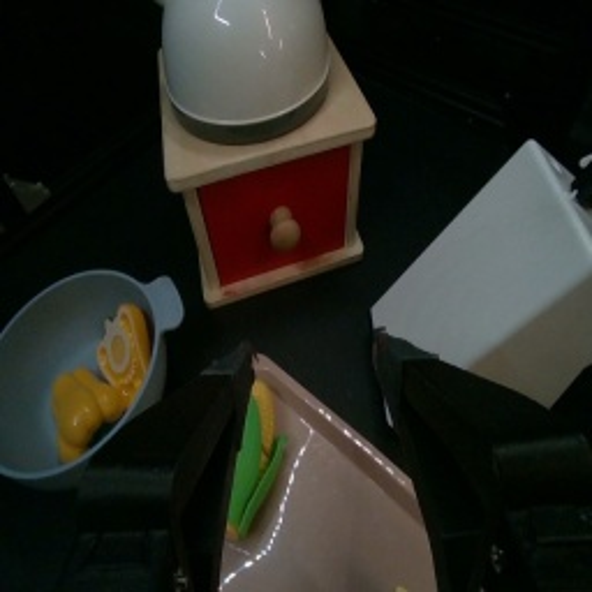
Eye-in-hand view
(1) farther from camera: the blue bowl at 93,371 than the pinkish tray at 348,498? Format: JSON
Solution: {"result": true}
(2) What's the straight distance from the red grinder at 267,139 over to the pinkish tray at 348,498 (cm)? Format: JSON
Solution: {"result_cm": 18.8}
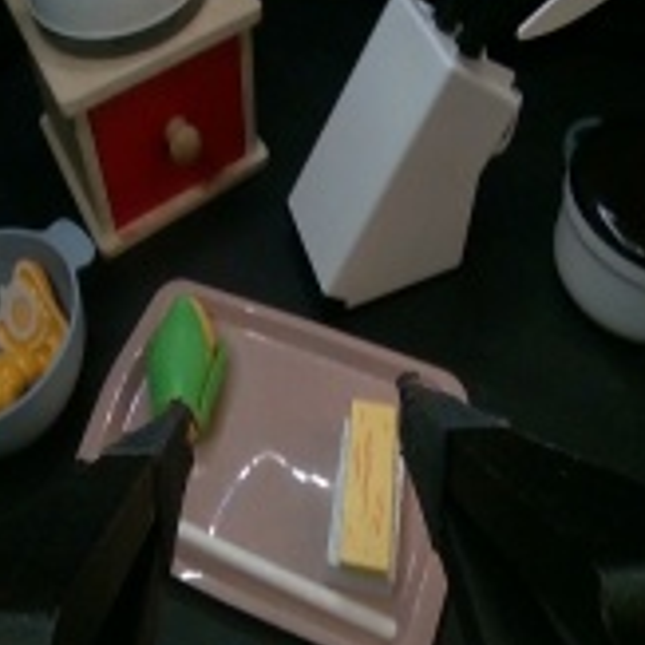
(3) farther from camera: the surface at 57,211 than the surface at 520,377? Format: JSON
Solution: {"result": true}
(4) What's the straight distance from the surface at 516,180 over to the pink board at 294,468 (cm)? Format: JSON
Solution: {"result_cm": 26.1}
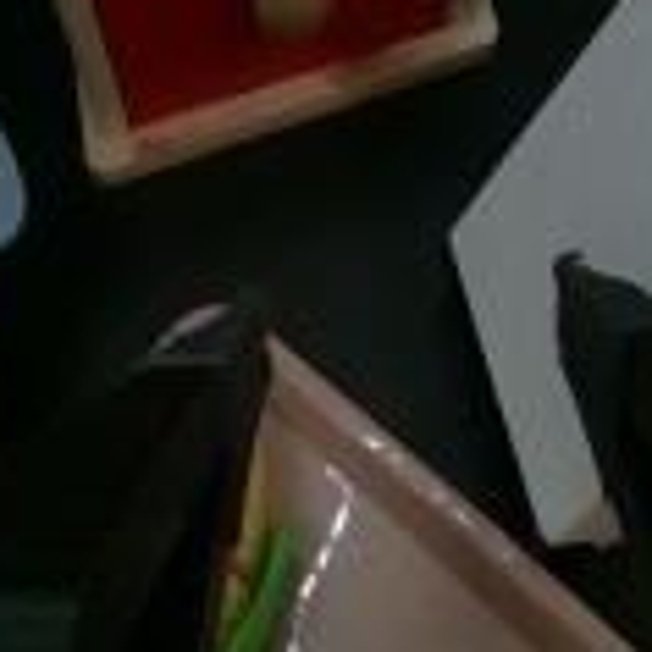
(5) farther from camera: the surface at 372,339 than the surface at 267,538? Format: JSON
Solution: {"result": true}
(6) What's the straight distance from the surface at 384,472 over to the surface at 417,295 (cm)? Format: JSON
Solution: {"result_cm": 5.1}
